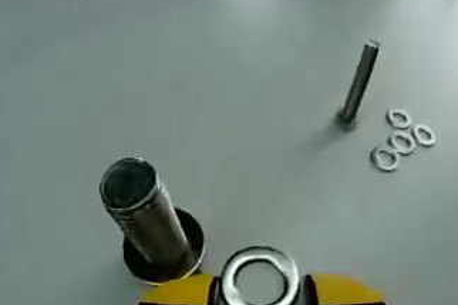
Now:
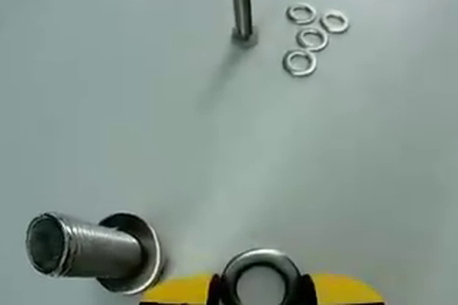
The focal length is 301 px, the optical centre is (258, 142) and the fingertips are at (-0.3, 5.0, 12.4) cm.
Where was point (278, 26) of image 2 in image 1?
[376, 122]
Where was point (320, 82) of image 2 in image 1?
[396, 181]
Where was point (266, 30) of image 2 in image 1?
[365, 122]
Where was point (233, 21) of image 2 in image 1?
[343, 102]
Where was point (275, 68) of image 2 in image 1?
[362, 156]
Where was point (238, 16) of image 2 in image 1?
[349, 98]
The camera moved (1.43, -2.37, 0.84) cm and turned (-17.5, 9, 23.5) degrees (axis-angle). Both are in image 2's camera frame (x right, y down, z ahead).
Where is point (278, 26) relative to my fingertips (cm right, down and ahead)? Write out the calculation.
Same point in image 1: (376, 122)
Lens distortion: too large to triangulate
Depth ~ 17.9 cm
Right of the camera ~ 1.3 cm
Down from the camera ~ -7.4 cm
Offset = (right, down, depth) - fingertips = (1.3, -7.4, 17.9) - (-0.3, 5.0, 12.4) = (1.6, -12.4, 5.5) cm
Is that point where the fingertips would close? no
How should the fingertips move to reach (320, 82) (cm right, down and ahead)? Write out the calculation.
Same point in image 1: (396, 181)
Lens distortion: significant, but it mostly cancels in the depth
Corrected for the turn = (396, 181) rotated by (17.5, -9, -23.5) degrees = (332, 43)
Parallax in y = 43 - 82 = -39 px
Pixels from centre = 43 - 142 = -99 px
Depth = (focal length * move down - pixels from centre * move ahead) / parallax = (301 * (-2.37) - (-99) * 0.84) / (-39) = (-713.37 - (-83.16)) / (-39) = -630.21 / (-39) = 16.2 cm
Right of the camera ~ 3.5 cm
Down from the camera ~ -3.3 cm
Offset = (right, down, depth) - fingertips = (3.5, -3.3, 16.2) - (-0.3, 5.0, 12.4) = (3.8, -8.3, 3.8) cm
Is that point where the fingertips would close? no
